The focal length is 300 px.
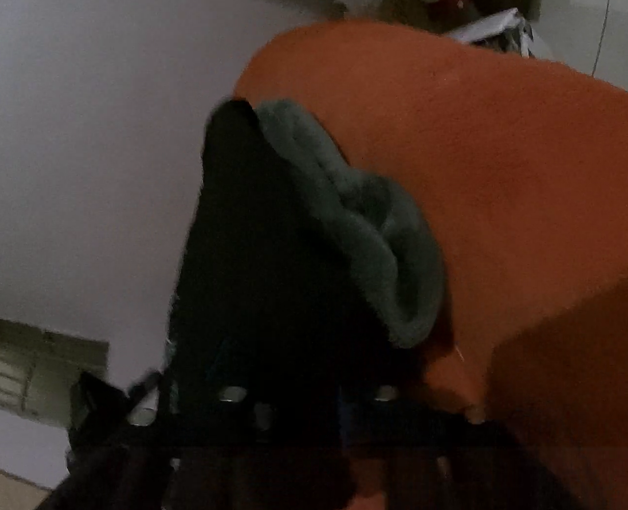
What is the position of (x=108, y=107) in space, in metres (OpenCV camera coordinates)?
(-0.766, -0.548, 0.831)

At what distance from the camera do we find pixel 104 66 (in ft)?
2.378

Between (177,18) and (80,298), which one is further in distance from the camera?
(80,298)

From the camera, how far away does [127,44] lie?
2.361 ft

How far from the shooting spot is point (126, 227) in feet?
3.710

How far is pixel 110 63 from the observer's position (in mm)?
731

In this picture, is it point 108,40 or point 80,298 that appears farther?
point 80,298

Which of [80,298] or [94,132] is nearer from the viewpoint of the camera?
[94,132]

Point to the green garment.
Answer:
[360,229]

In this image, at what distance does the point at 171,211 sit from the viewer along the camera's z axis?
117.4 centimetres

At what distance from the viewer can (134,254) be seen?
3.955 ft

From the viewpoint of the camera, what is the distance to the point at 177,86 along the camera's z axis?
91.9 centimetres

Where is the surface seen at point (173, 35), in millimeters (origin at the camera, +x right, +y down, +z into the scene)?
(-513, -802, 797)

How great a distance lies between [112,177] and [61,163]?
9.60 inches

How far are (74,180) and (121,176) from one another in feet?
0.725

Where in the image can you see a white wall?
[66,121]

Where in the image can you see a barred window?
[32,367]

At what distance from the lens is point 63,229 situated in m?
0.985

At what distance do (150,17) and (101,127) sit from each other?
1.480 ft

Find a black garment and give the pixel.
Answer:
[252,244]

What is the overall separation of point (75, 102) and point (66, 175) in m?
0.300

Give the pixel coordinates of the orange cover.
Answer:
(532,170)
